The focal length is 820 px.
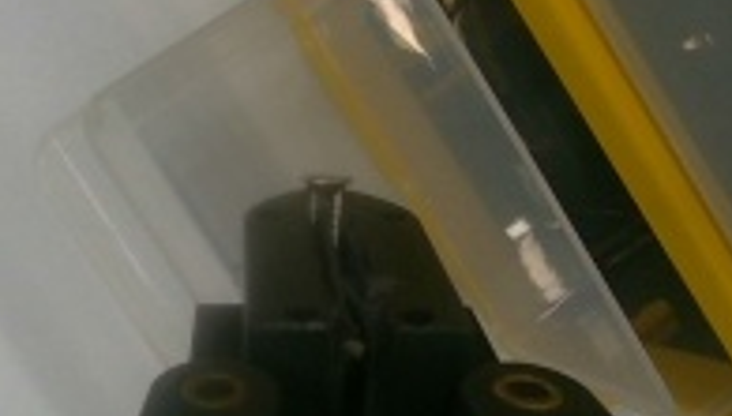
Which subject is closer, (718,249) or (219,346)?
(219,346)

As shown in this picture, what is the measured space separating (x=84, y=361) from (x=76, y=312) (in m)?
0.015

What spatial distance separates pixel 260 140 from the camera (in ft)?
0.813

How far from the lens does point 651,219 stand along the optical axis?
6.33 inches

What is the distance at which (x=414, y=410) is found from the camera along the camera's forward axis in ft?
0.266

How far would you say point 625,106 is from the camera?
14.9 cm

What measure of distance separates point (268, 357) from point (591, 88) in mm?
92

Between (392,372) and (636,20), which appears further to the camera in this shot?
(636,20)

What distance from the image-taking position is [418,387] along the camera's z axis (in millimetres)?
81

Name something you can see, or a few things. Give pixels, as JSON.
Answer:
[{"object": "clear drawer", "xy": [332, 151]}]

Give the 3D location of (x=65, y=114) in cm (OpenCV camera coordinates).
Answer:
(-8.9, -2.8, 23.3)

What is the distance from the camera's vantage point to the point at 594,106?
0.154 m

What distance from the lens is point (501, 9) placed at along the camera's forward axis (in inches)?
6.54

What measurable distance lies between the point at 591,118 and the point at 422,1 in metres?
0.038

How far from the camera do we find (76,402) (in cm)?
23.6

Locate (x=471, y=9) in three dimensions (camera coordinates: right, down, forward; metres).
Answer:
(0.021, -0.040, 0.172)

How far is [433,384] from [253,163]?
0.175 metres
